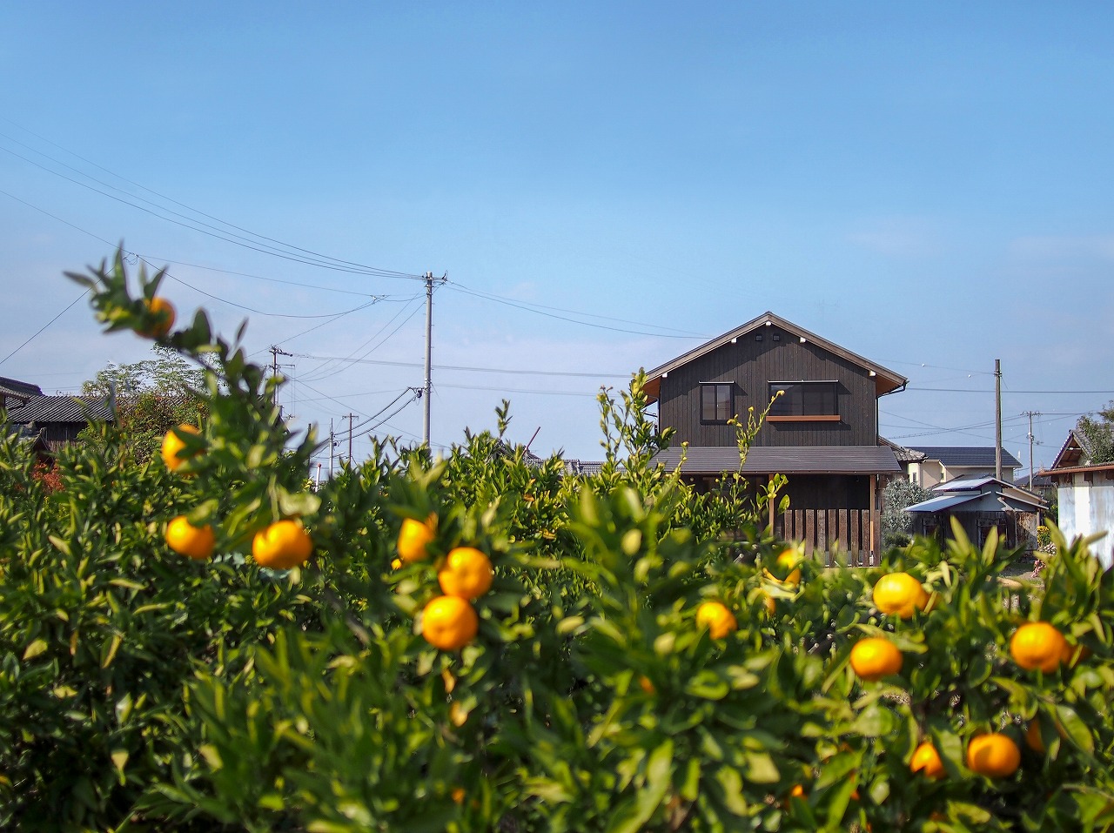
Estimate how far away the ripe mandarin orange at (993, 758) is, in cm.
154.4
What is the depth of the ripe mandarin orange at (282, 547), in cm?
148.6
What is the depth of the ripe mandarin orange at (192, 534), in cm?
170.4
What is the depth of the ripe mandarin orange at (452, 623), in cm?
140.3
